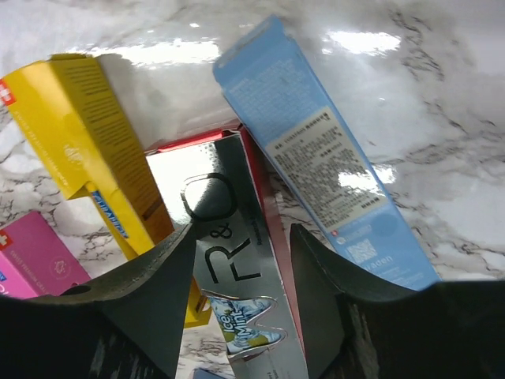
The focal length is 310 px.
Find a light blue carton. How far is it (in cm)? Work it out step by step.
Location: (272, 88)
Endpoints: (290, 187), (358, 145)
Size in the image = sqrt((358 - 290)^2 + (187 - 145)^2) = 80 px
True size ≈ 3.6 cm
Depth = focal length * true size / size in the image = 310 * 3.6 / 80 = 13.9 cm
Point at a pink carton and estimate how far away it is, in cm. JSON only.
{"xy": [37, 264], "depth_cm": 19.6}
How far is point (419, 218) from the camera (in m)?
0.183
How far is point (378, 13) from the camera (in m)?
0.144
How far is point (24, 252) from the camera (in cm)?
19.1
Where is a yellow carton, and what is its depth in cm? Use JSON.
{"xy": [60, 99], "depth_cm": 13.7}
